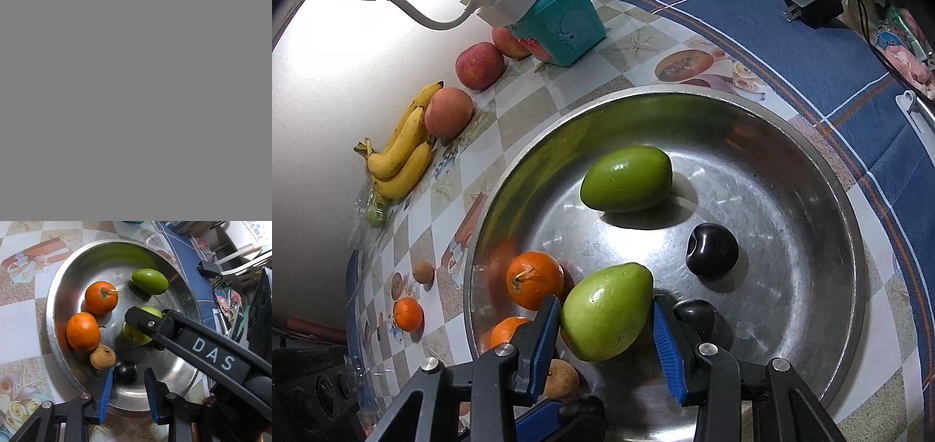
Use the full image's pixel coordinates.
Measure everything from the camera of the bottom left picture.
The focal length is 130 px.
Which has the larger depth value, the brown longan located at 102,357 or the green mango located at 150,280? The green mango.
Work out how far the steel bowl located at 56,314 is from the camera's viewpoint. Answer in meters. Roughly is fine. 0.10 meters.
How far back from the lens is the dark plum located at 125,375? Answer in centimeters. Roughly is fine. 12 centimeters.
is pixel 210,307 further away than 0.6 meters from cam No.
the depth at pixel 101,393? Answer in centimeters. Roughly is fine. 8 centimeters.
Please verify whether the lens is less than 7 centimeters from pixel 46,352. No.
